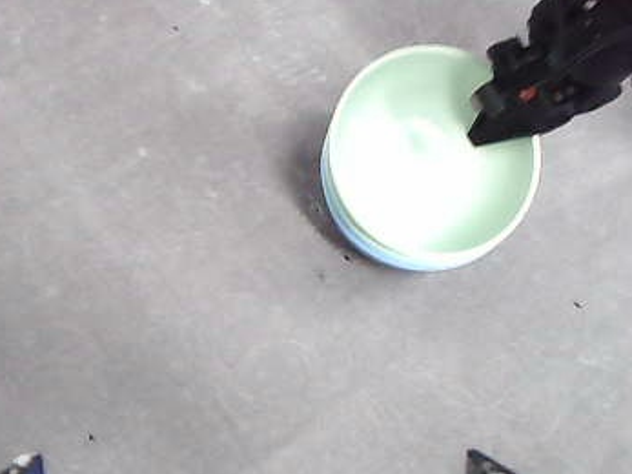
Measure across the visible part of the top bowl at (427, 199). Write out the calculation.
True size ≈ 14.7 cm
Opposite edges: (363, 71), (486, 252)
Size in pixels = √((486 - 363)² + (252 - 71)²) = 219 px
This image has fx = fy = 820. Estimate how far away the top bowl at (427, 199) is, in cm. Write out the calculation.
Depth = focal length × true size / size in pixels = 820 × 14.7 / 219 = 55.0 cm
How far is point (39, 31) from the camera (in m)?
0.658
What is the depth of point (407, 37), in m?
0.695
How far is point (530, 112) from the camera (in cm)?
52.7
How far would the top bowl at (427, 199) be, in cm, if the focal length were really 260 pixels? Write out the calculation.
Depth = focal length × true size / size in pixels = 260 × 14.7 / 219 = 17.5 cm
